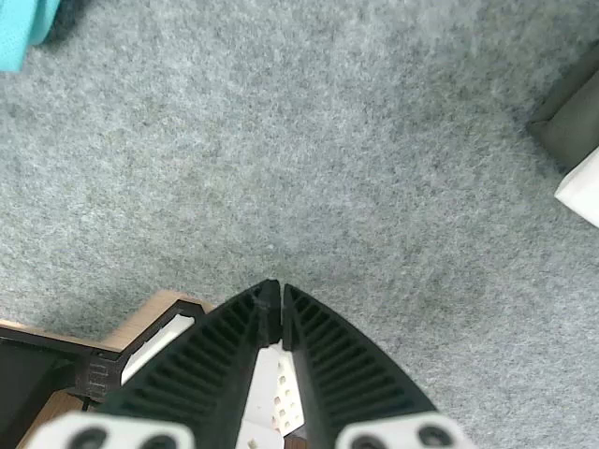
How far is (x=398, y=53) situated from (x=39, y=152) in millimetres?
167

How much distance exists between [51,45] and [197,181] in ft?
0.265

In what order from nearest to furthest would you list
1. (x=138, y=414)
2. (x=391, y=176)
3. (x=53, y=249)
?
(x=138, y=414)
(x=391, y=176)
(x=53, y=249)

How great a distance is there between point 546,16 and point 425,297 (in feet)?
0.457

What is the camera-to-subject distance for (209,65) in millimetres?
176

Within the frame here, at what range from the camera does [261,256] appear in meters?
0.216

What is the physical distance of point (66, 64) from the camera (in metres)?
0.178

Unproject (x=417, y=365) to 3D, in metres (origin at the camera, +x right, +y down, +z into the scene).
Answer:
(0.064, 0.082, 0.249)

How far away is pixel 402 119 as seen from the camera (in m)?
0.183

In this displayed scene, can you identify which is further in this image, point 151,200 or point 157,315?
point 157,315

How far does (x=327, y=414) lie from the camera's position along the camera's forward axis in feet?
0.274

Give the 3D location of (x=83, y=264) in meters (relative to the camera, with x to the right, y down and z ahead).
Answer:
(-0.120, 0.021, 0.226)

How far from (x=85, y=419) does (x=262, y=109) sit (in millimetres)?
140

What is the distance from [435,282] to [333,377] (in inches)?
5.64

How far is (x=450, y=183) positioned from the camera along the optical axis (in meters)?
0.197

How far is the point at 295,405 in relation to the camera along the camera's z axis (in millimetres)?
251

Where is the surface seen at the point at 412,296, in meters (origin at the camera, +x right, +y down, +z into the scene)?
(0.056, 0.039, 0.228)

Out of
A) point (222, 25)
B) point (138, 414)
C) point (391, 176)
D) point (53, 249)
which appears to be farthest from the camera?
point (53, 249)

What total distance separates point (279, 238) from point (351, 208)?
0.039 meters

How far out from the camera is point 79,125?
0.625 feet

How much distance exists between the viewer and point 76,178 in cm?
20.3

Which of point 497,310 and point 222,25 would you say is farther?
point 497,310
